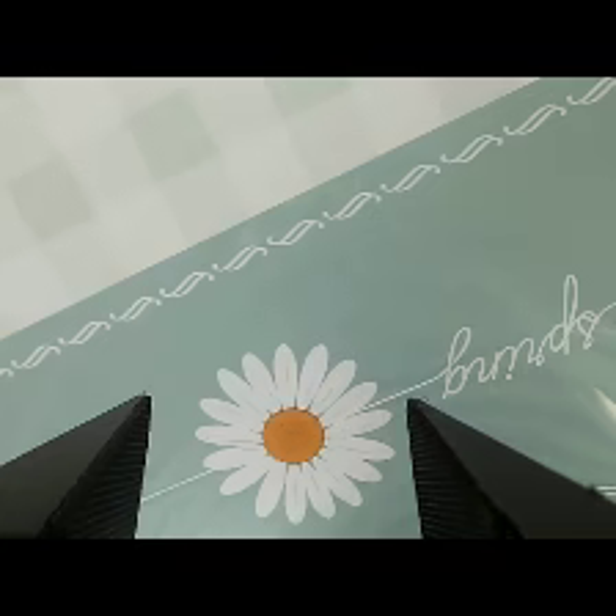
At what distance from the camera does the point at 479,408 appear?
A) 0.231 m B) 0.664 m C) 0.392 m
C
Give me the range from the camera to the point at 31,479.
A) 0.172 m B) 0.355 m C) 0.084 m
C
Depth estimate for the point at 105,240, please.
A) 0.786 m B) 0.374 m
B
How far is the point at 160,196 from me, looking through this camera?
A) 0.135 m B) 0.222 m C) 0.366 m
C
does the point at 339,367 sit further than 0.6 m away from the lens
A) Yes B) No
B
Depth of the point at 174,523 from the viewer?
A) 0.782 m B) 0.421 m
B
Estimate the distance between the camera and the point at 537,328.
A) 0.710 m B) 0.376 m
B
